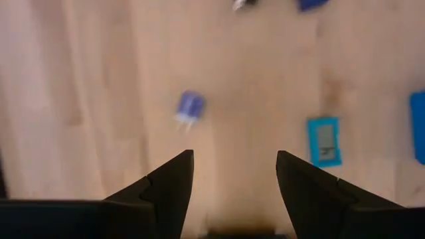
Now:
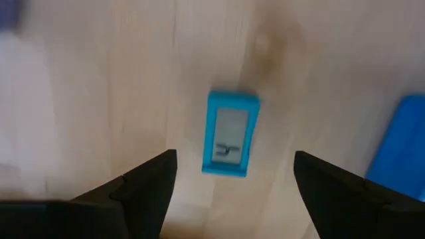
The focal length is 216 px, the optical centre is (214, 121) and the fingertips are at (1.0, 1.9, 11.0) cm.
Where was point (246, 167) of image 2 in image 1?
[341, 158]
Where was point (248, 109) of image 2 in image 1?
[332, 125]
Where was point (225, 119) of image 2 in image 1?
[321, 133]
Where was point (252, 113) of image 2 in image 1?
[335, 125]
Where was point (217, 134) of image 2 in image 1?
[319, 142]
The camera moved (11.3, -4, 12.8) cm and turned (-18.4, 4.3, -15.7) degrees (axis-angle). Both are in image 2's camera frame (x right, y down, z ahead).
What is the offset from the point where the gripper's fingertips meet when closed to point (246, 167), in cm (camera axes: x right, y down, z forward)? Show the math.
Same point in image 1: (341, 158)
Lens distortion: small
With the camera's turn undone = (341, 158) rotated by (18.4, -4.3, 15.7) degrees = (313, 118)
Parallax in x = 313 - 246 = 67 px
Pixels from centre = 313 - 214 = 99 px
Depth = (focal length * move right - pixels from centre * move ahead) / parallax = (216 * 11.3 - 99 * 12.8) / 67 = (2440.8 - 1267.2) / 67 = 1173.6 / 67 = 17.5 cm
Right of the camera = (x - centre x) * depth / focal length = (246 - 214) * 17.5 / 216 = 2.6 cm
Down from the camera = (y - centre y) * depth / focal length = (167 - 121) * 17.5 / 216 = 3.7 cm
From the fingertips = (right, down, depth) - fingertips = (2.6, 3.7, 17.5) - (1.0, 1.9, 11.0) = (1.6, 1.8, 6.5) cm
Between the fingers? no
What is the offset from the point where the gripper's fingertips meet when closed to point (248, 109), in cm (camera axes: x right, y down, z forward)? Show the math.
Same point in image 1: (332, 125)
Lens distortion: small
With the camera's turn undone = (332, 125) rotated by (18.4, -4.3, 15.7) degrees = (318, 86)
Parallax in x = 318 - 248 = 70 px
Pixels from centre = 318 - 214 = 104 px
Depth = (focal length * move right - pixels from centre * move ahead) / parallax = (216 * 11.3 - 104 * 12.8) / 70 = (2440.8 - 1331.2) / 70 = 1109.6 / 70 = 15.9 cm
Right of the camera = (x - centre x) * depth / focal length = (248 - 214) * 15.9 / 216 = 2.5 cm
Down from the camera = (y - centre y) * depth / focal length = (109 - 121) * 15.9 / 216 = -0.9 cm
From the fingertips = (right, down, depth) - fingertips = (2.5, -0.9, 15.9) - (1.0, 1.9, 11.0) = (1.5, -2.8, 4.9) cm
Between the fingers? no
